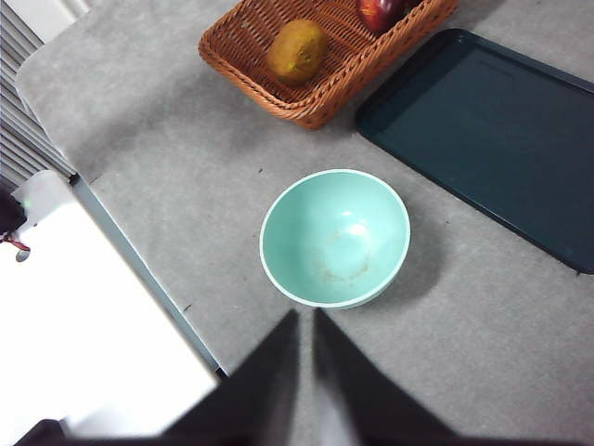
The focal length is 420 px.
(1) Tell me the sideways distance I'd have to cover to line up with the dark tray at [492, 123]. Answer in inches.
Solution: 6.9 in to the right
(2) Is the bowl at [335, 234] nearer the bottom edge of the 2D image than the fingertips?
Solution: no
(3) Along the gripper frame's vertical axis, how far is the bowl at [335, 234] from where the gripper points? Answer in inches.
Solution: 3.1 in down
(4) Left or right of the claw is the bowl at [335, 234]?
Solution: right
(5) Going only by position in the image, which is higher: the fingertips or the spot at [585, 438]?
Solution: the fingertips
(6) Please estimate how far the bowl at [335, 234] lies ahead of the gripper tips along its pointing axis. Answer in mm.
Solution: 251 mm
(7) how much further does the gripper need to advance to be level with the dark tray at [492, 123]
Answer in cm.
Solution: 29.8 cm
